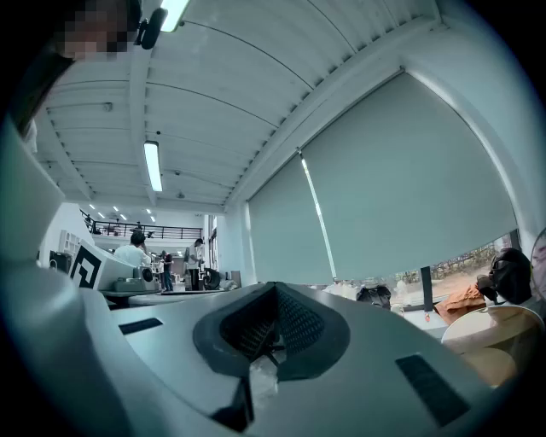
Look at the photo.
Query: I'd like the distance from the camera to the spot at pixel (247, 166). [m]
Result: 2.40 m
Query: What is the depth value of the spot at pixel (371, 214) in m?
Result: 1.00 m
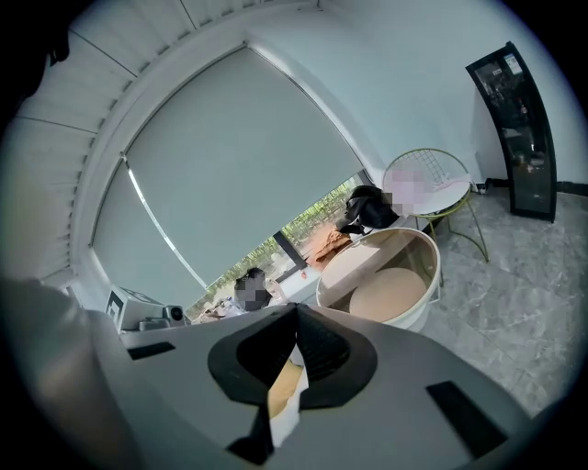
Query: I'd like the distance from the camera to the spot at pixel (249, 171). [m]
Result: 0.95 m
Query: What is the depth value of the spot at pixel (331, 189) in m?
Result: 1.02 m
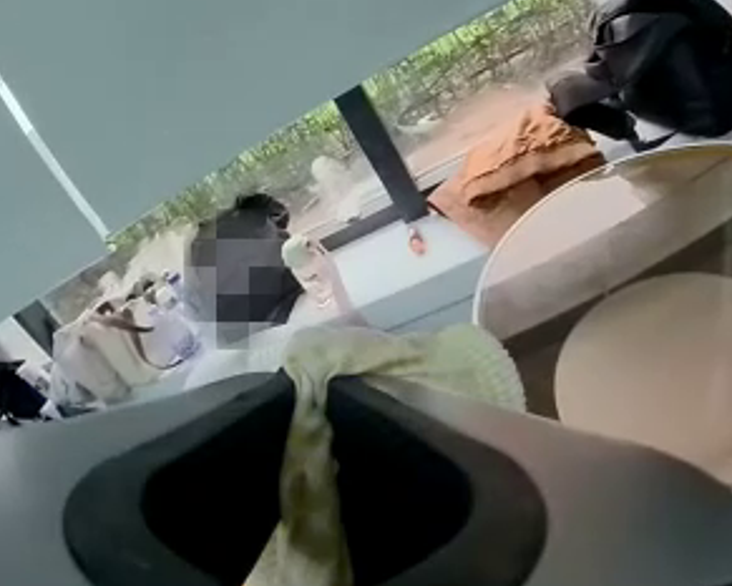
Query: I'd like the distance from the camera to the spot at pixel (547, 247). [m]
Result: 0.71 m
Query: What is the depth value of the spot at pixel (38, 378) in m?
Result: 1.25 m
